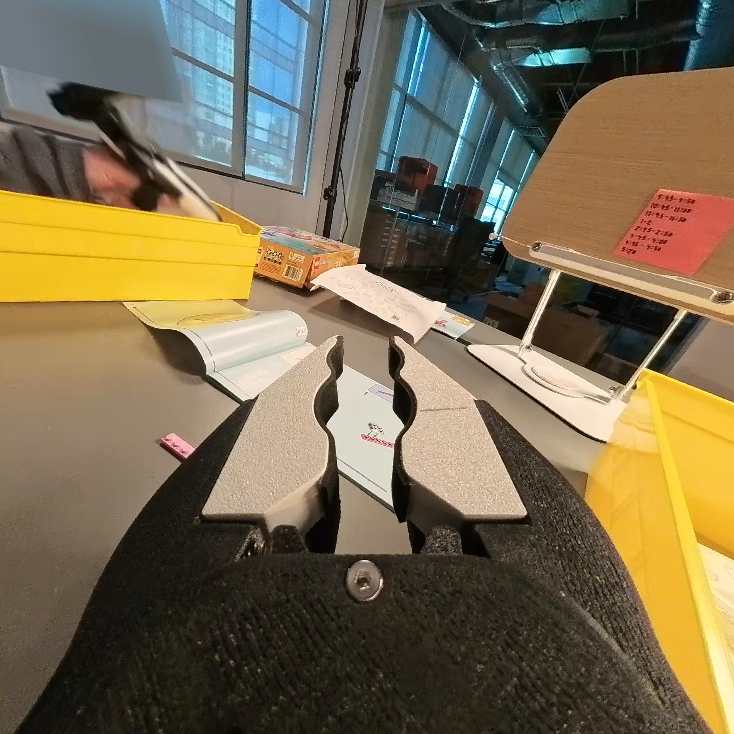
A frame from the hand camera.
Which has the larger distance to the camera, pixel (416, 118) or pixel (669, 122)?
pixel (416, 118)

Compared with pixel (43, 163), is pixel (507, 309) farther from the camera? Yes or no?
Yes

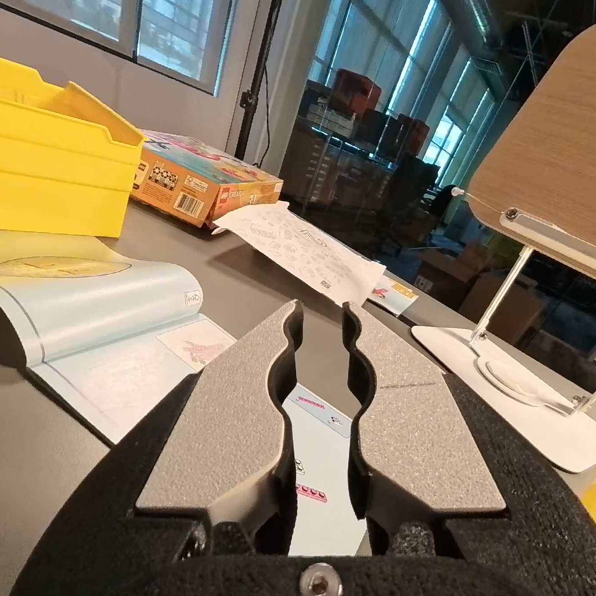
Which has the larger distance to the camera, pixel (349, 241) or pixel (52, 298)?
pixel (349, 241)

Compared with pixel (90, 62), is pixel (372, 132) farther from the camera? Yes or no?
Yes

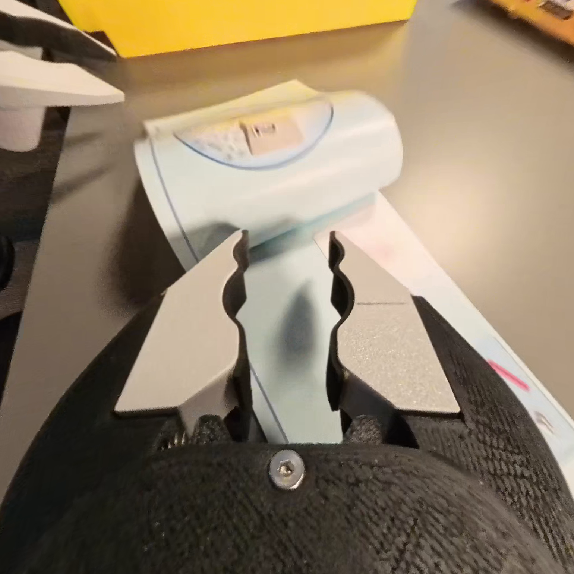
Which has the larger distance to the camera, pixel (373, 199) or pixel (164, 388)?
pixel (373, 199)

Compared with pixel (359, 5), is pixel (34, 369) farther from the camera? Yes or no?
No

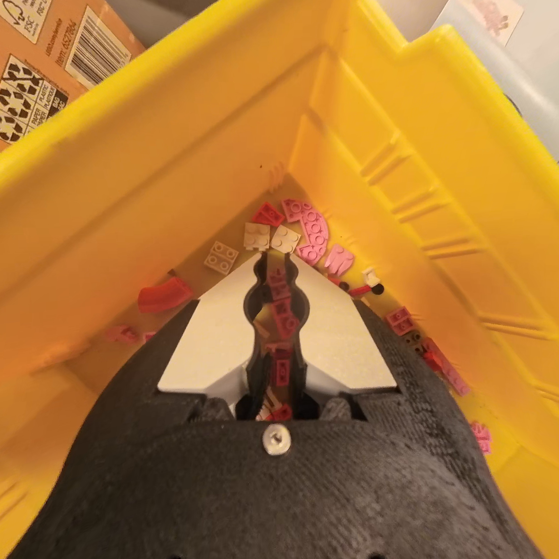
Which has the larger distance to the camera, pixel (377, 168) or pixel (396, 68)?
pixel (377, 168)

Compared with pixel (417, 444), is pixel (70, 35) farther from the camera? Yes or no?
Yes

